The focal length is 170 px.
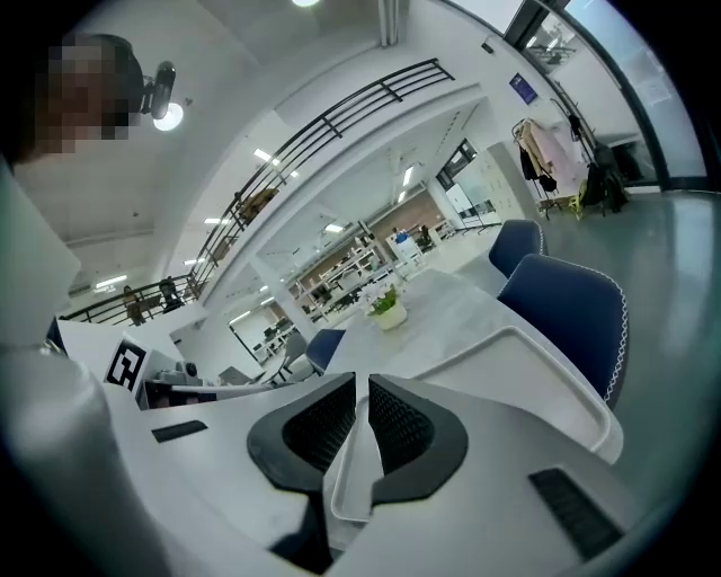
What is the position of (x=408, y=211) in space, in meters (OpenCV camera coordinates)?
(1.577, -2.779, 5.342)

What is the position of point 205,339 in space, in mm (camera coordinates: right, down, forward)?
(-4571, 1360, 3868)

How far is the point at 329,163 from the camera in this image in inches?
90.81

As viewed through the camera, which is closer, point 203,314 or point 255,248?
point 255,248

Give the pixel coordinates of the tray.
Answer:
(540, 373)

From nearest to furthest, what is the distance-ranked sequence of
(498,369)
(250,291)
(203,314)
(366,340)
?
(498,369), (366,340), (203,314), (250,291)

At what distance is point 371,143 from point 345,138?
0.41 metres

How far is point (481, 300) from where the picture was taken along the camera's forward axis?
457 millimetres

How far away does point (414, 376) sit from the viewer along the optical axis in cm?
34.0

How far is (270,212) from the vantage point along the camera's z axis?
259.8 cm

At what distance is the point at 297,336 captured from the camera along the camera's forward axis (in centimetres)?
196.1

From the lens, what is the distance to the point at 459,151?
3687 millimetres

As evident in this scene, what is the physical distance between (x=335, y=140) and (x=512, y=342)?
11.824ft

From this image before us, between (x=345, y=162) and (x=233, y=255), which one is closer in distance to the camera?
(x=345, y=162)

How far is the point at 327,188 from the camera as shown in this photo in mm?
2566

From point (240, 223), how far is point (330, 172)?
2.28m

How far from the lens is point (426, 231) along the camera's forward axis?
5440 millimetres

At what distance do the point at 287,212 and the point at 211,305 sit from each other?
3378mm
